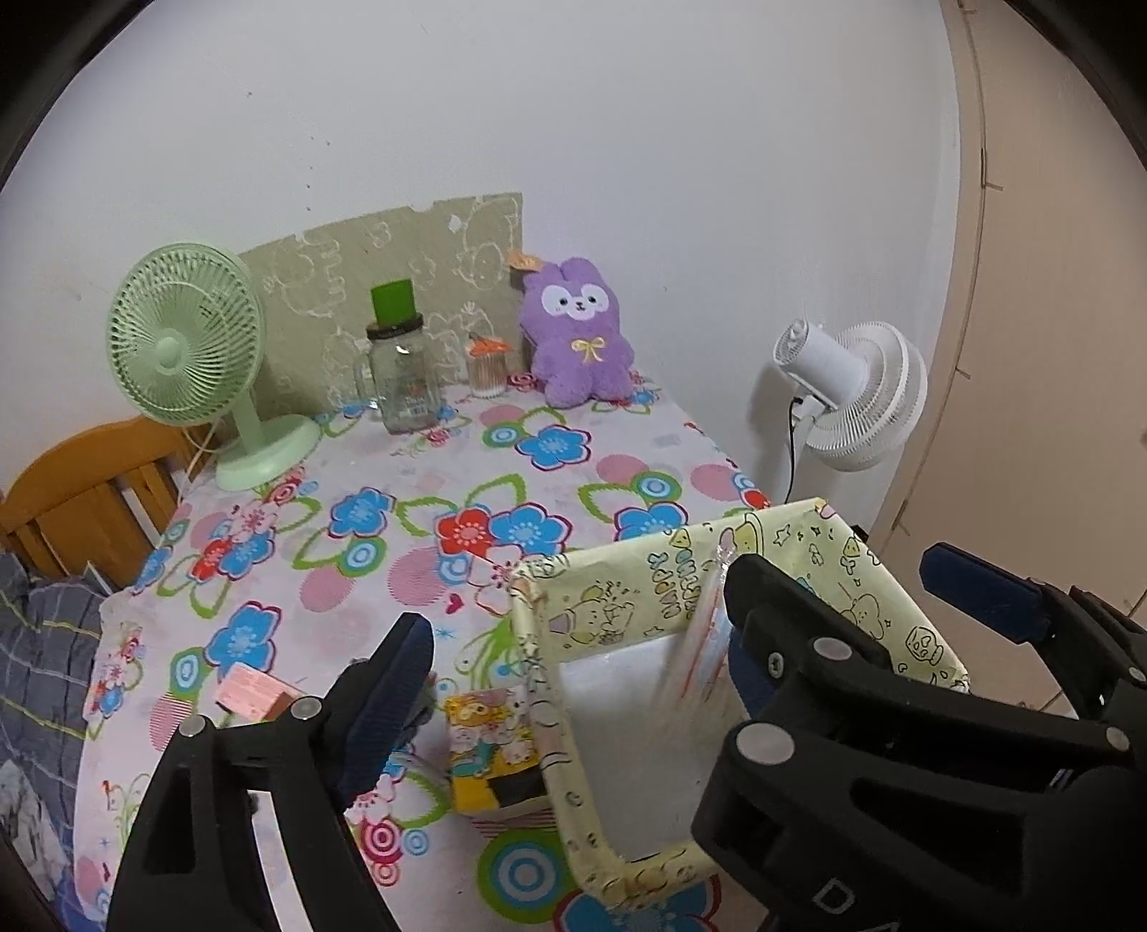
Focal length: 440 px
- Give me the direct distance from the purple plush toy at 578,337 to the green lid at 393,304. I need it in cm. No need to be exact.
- Roughly 23 centimeters.
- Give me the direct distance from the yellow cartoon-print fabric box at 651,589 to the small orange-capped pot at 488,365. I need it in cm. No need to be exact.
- Roughly 43 centimeters.
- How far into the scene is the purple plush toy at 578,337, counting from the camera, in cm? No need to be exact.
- Roughly 53 centimeters.
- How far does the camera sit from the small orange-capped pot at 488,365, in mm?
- The depth is 567 millimeters.
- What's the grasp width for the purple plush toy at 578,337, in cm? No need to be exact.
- That'd be about 12 centimeters.
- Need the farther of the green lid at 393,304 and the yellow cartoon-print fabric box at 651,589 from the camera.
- That would be the green lid.
